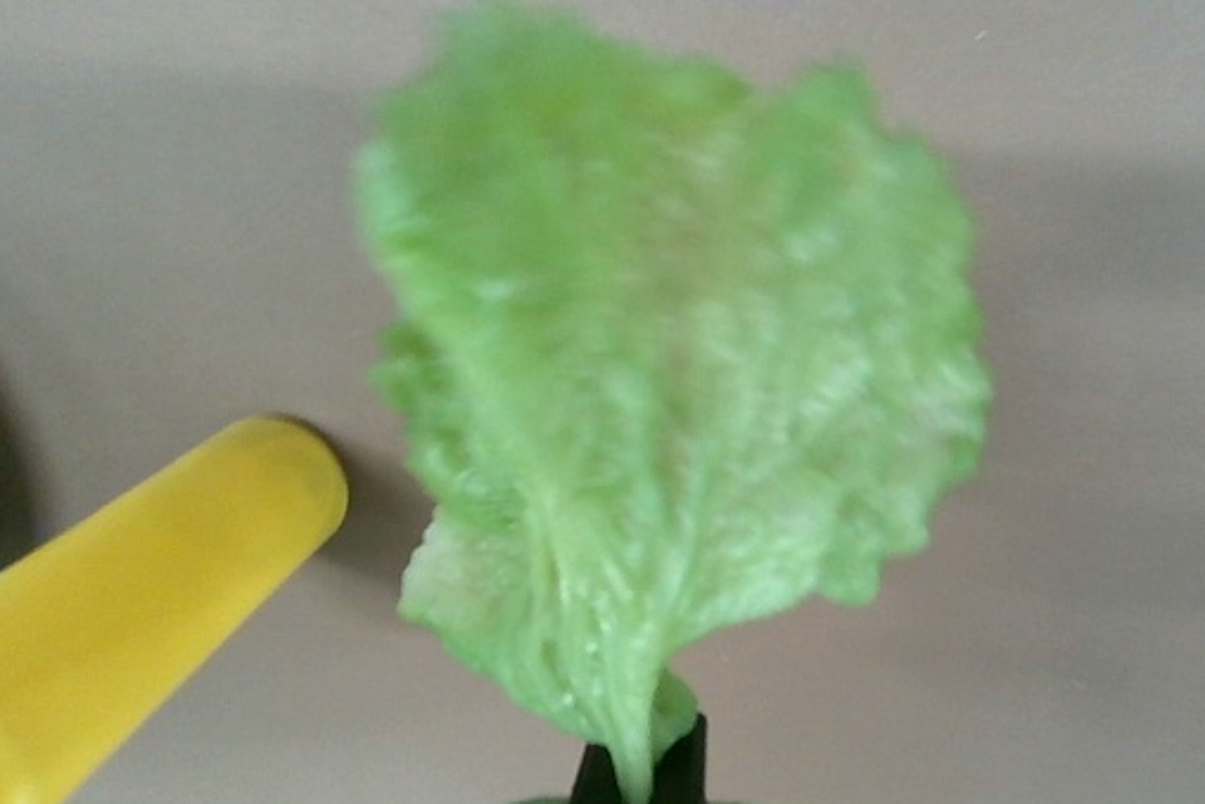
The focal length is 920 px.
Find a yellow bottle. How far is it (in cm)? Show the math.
Position in the image: (69, 648)
Endpoints: (31, 553), (169, 690)
Apparent size = sqrt((169 - 31)**2 + (690 - 553)**2) = 194 px
Real size ~ 4.4 cm
Depth = focal length * real size / apparent size = 920 * 4.4 / 194 = 20.9 cm
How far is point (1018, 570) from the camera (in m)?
0.286
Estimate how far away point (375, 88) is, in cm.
25.0
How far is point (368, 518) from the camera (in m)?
0.305
